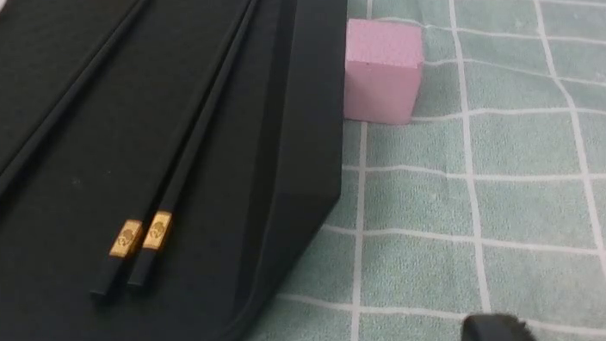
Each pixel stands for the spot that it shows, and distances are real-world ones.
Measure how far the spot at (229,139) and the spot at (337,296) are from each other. About 9.2 cm.
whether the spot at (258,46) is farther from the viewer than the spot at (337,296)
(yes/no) yes
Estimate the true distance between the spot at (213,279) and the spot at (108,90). Just about 12.2 cm.
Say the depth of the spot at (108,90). Roughly 35.5 cm.
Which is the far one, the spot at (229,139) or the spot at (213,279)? The spot at (229,139) lies farther out.
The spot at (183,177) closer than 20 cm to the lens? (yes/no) no
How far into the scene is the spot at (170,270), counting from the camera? I'd say 28.1 cm.
